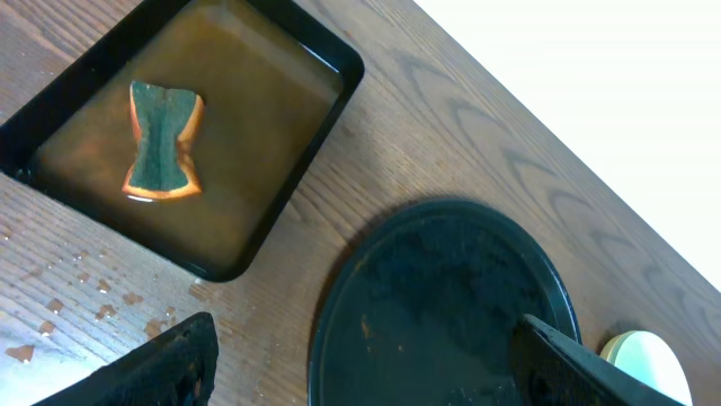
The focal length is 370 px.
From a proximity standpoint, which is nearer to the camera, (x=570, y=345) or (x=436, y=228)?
(x=570, y=345)

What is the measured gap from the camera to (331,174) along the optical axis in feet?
1.265

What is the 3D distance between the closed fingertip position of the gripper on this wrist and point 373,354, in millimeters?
285

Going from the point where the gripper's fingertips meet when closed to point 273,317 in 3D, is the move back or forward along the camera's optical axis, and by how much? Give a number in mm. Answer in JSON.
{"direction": "forward", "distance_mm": 232}

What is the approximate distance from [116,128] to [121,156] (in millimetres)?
25

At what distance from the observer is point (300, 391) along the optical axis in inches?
12.69

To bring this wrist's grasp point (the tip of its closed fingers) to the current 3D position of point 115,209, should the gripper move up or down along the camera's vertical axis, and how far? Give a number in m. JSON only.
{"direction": "up", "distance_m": 0.029}

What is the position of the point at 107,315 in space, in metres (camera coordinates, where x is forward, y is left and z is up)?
(0.273, 0.194, -0.084)

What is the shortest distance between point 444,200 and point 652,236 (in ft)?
1.525

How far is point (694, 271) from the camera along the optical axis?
2.197ft

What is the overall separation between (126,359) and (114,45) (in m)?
0.315

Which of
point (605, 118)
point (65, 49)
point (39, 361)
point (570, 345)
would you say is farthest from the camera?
point (605, 118)

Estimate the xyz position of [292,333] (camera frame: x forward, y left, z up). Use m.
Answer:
(0.331, 0.065, -0.117)

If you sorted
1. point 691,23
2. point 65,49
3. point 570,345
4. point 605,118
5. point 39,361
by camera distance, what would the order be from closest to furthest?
point 570,345 < point 39,361 < point 65,49 < point 691,23 < point 605,118

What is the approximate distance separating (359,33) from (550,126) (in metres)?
0.332

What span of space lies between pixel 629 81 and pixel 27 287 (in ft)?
2.101

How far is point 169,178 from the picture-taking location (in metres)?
0.290

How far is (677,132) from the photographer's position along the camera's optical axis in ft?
1.579

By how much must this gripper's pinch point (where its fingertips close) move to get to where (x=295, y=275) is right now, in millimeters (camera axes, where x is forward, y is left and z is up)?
(249, 64, -34)

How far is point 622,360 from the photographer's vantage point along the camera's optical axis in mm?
499

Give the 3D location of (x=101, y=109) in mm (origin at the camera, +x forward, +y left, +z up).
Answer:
(299, 217, 77)

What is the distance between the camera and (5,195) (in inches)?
10.32

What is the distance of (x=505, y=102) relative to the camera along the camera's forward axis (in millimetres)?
537

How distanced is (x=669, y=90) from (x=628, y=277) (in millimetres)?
293

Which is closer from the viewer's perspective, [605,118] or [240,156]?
[240,156]

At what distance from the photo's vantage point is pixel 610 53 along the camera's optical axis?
1.440 feet

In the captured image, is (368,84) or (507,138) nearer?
(368,84)
